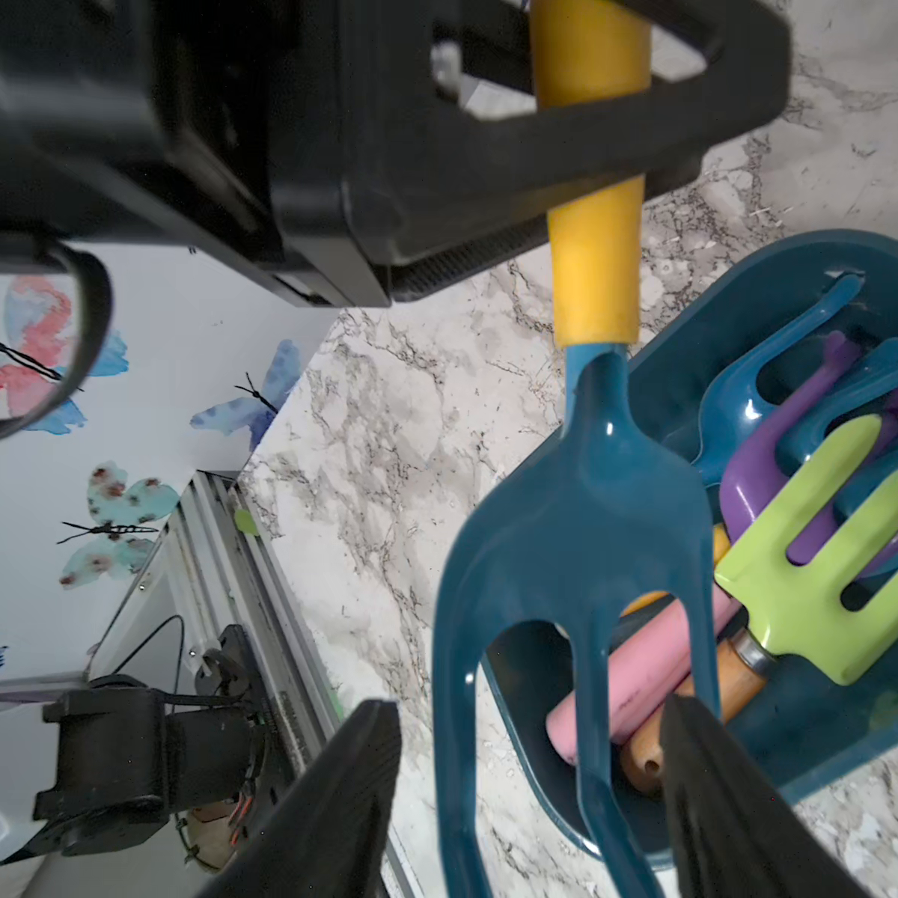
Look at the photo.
### A tray lid slides in from the camera's right side. Which is hidden first: the lime green fork at (803,576) or the pink handle at (646,661)?
the lime green fork

### If the photo were rotated 180 degrees, which side would the pink handle at (646,661) end up on, right or left?
left

### Assuming grippers parked at each side edge of the image and the closer one picks things up, will the left gripper pick up the lime green fork at (803,576)?
no

